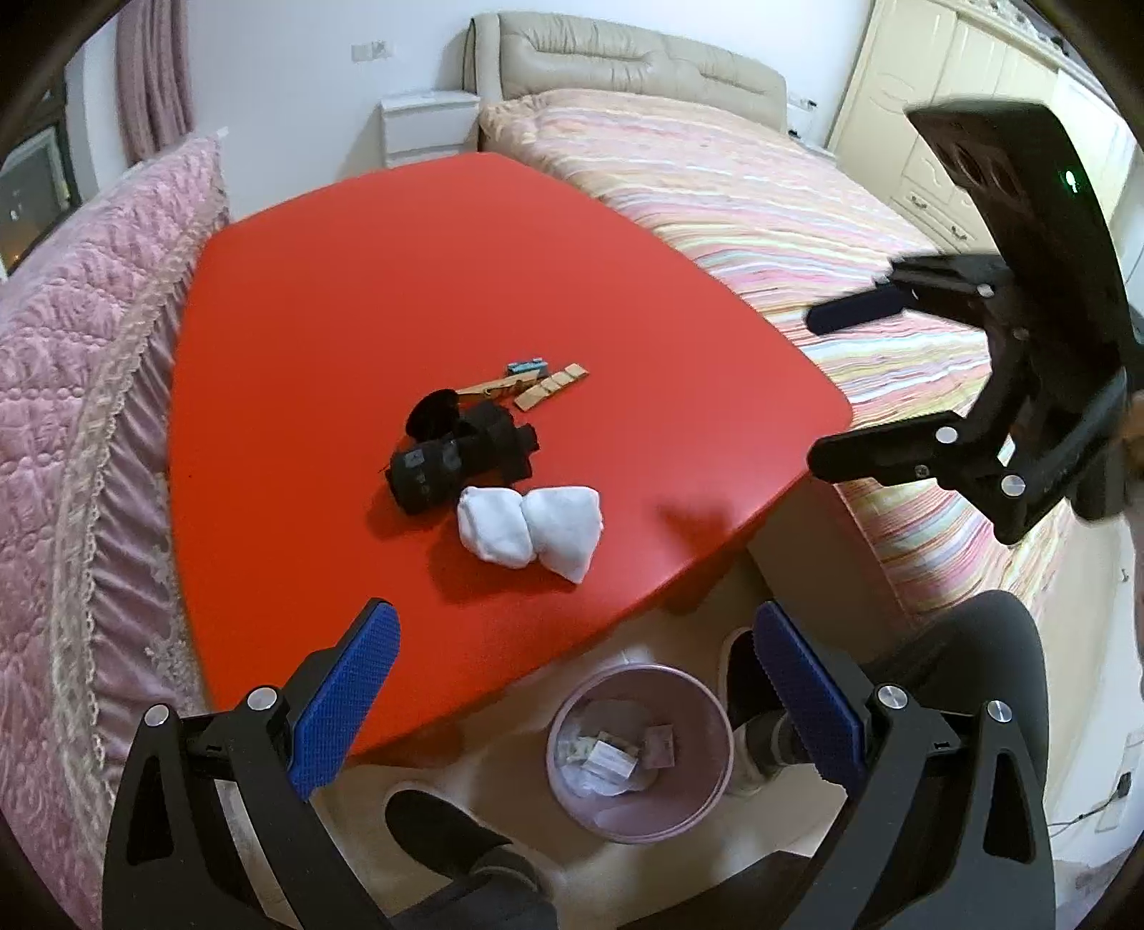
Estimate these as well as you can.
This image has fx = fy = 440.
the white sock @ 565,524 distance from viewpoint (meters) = 0.200
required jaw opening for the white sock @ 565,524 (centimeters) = 3.4
